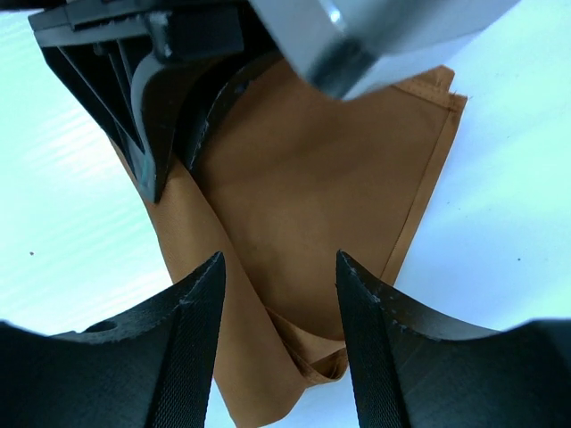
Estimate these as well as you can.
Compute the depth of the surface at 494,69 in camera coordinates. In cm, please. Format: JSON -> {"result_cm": 20.1}
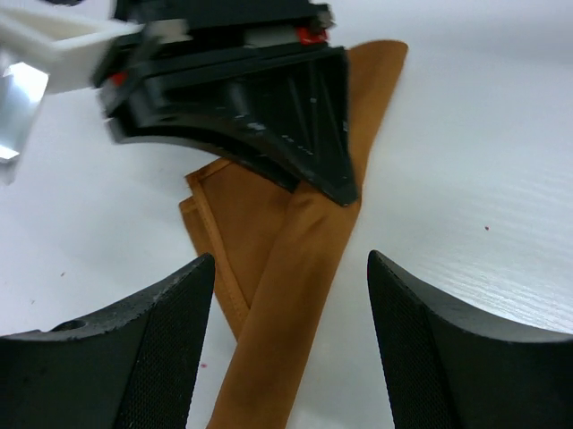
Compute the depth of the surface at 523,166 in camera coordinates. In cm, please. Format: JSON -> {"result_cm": 19.6}
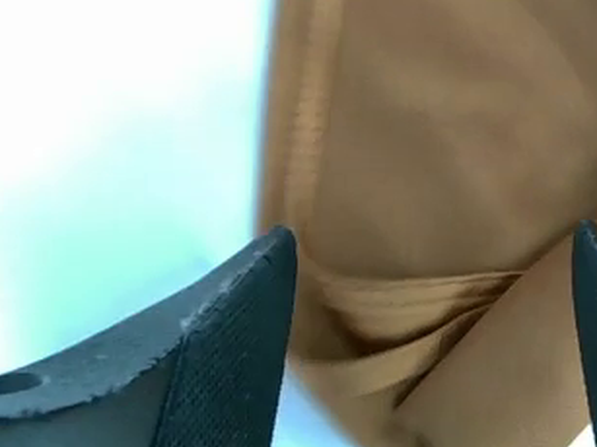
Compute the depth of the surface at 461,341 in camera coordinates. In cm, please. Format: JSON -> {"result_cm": 19.4}
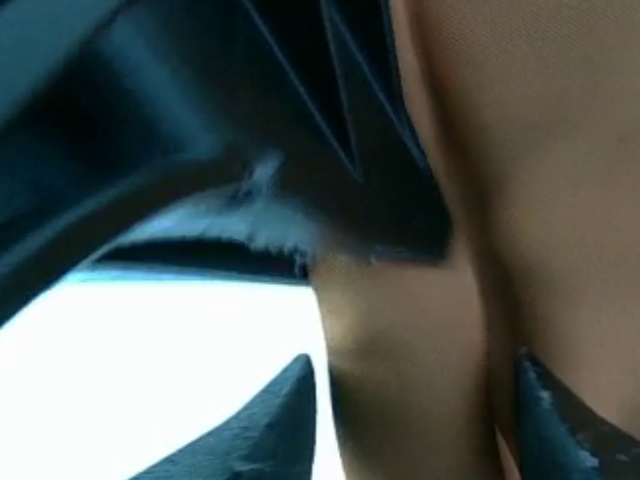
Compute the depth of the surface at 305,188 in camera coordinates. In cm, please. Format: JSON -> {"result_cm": 10.1}
